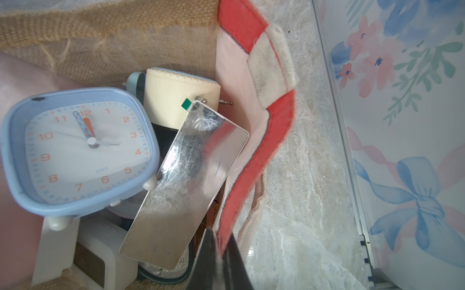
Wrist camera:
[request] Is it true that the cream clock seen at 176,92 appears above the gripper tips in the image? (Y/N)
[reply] Y
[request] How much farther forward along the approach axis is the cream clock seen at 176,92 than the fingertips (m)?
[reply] 0.104 meters
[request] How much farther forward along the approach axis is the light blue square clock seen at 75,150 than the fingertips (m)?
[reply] 0.047 meters
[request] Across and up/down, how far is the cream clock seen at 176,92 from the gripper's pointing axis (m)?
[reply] Left by 0.050 meters and up by 0.059 meters
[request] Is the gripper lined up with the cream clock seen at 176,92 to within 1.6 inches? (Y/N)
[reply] N
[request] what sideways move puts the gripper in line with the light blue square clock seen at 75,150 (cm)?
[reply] Left by 11.6 centimeters
